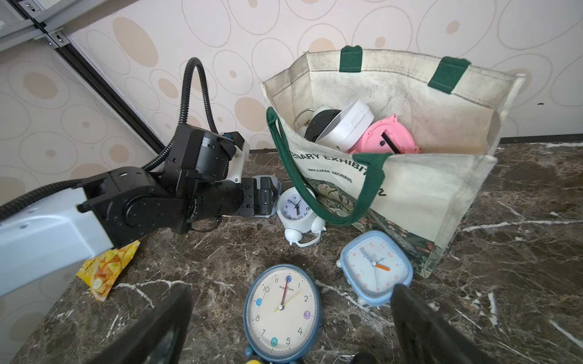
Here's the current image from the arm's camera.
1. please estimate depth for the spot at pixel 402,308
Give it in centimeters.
It's about 8.5 centimeters away.
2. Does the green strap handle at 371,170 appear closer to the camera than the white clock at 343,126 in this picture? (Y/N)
Y
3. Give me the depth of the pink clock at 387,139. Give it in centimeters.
The depth is 33.4 centimeters.
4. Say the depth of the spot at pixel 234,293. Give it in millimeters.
384 millimeters or so.
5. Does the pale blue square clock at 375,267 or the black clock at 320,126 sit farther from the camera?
My answer is the black clock.
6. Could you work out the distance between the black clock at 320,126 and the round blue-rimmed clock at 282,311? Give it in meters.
~0.314 meters
